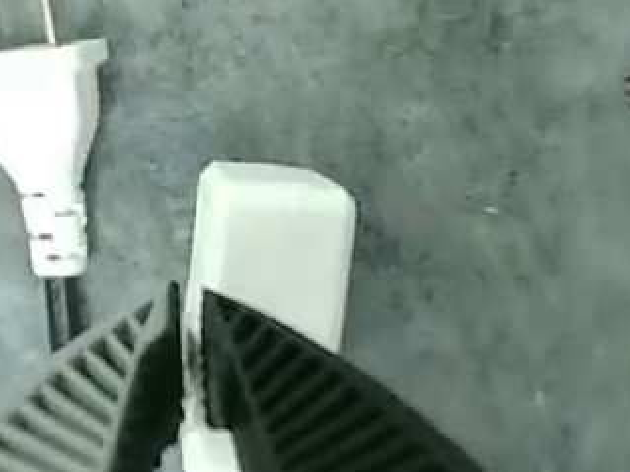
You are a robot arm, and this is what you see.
How far are the surface at (575, 224) and the surface at (8, 160) from each other? No need to be exact. Say it as you would aloud.
nine centimetres
Let me know whether the surface at (8, 160) is farther from the camera than 9.5 centimetres. Write 1 for yes and 0 for no.
1
Let me know the depth of the surface at (105, 178). No need to be exact. Say it as you would aloud.
fourteen centimetres
The surface at (575, 224) is how far from the camera? No need to be exact. Say it as you would aloud.
fifteen centimetres
